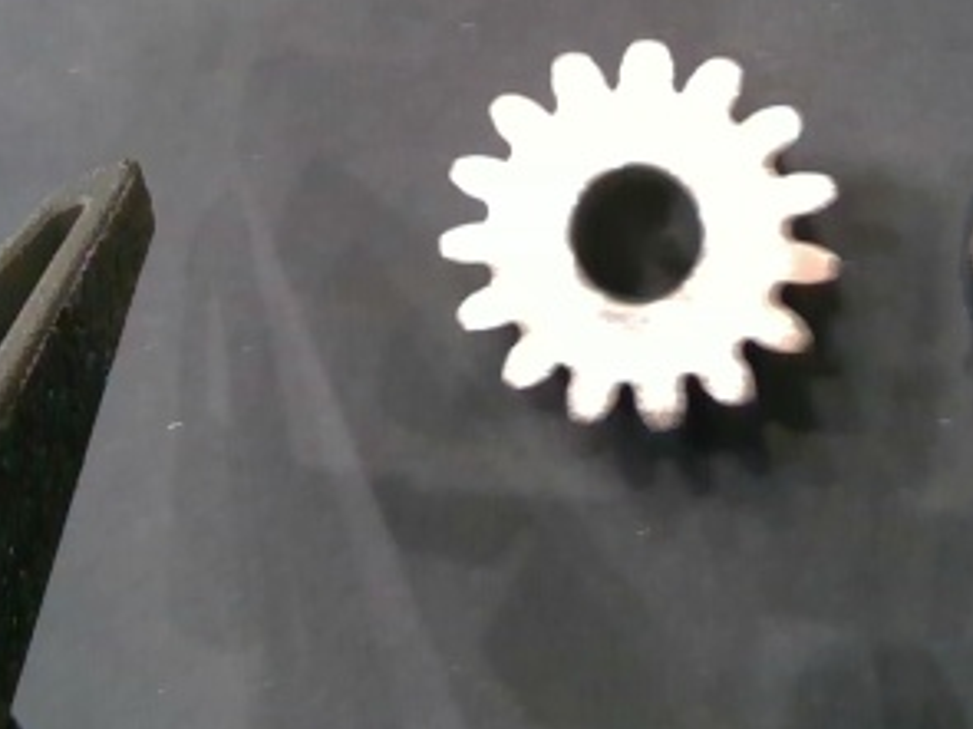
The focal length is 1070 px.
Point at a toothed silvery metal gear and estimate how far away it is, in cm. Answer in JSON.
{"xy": [641, 143], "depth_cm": 11.4}
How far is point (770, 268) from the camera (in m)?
0.11
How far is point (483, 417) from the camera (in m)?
0.14
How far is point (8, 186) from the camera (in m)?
0.16
